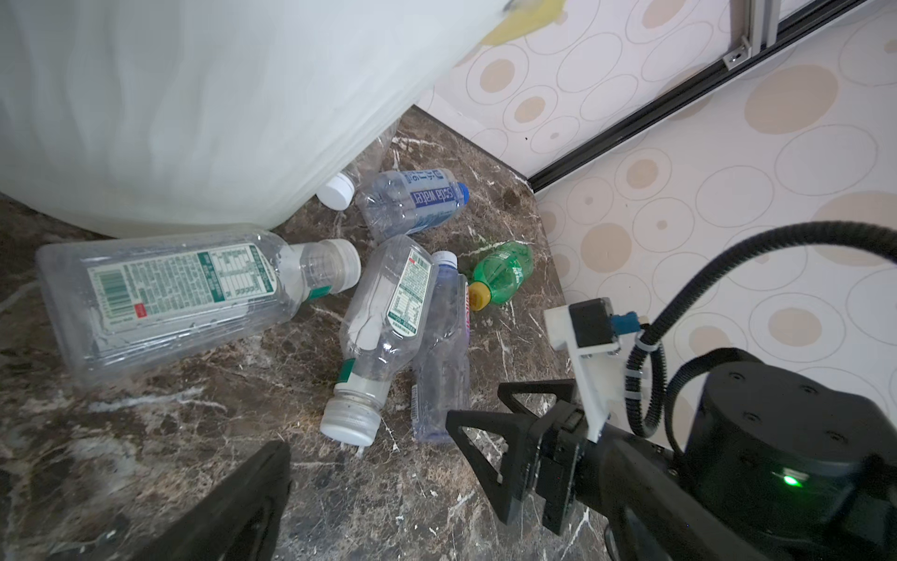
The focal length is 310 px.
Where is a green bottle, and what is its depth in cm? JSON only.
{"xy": [502, 271], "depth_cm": 41.4}
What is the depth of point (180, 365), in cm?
19.1
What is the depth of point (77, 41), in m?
0.089
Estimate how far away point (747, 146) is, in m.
0.552
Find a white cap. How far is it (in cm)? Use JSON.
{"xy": [350, 421], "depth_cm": 21.2}
